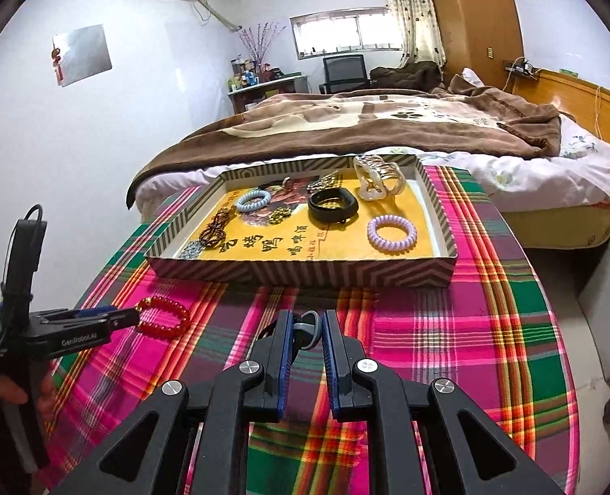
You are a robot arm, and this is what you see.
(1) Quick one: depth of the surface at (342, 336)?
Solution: 0.098 meters.
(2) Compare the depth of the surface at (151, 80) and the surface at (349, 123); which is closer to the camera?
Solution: The surface at (349, 123).
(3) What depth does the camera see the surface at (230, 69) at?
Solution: 2.142 meters.
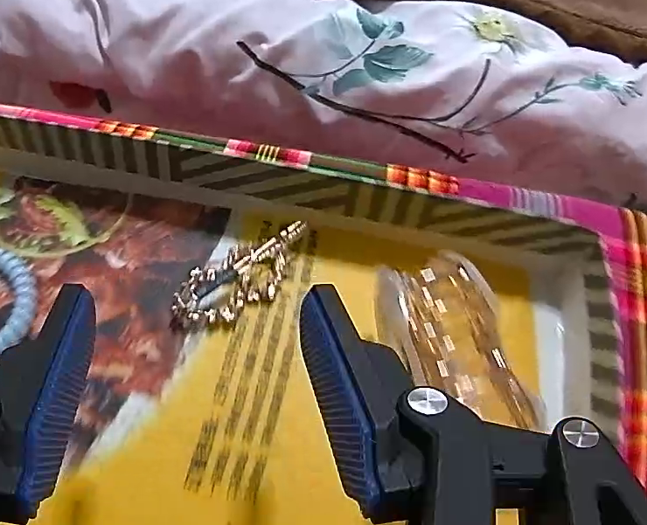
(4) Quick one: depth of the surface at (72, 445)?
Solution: 0.166 meters.
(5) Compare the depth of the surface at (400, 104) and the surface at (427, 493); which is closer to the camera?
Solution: The surface at (427, 493).
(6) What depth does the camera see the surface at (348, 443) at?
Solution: 0.089 meters.
